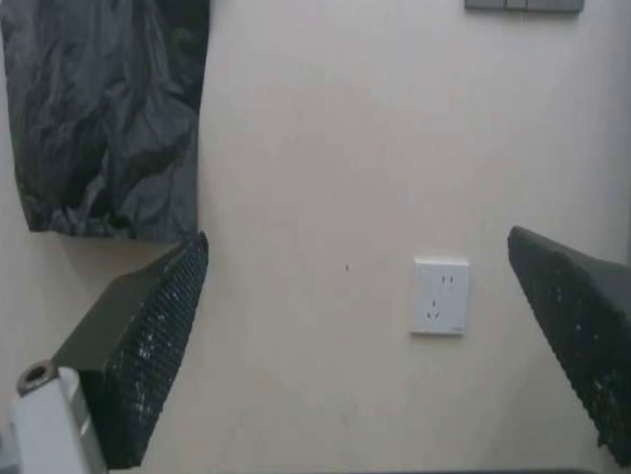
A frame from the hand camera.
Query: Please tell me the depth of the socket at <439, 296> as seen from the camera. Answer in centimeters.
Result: ~58.1 centimeters
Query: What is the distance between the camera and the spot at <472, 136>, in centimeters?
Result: ~54.7 centimeters
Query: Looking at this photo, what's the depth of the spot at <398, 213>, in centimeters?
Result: ~56.2 centimeters
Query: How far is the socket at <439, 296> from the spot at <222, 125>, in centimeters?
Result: ~39.5 centimeters
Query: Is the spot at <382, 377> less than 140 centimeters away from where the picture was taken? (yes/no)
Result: yes
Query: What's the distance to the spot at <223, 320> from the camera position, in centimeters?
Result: ~57.7 centimeters
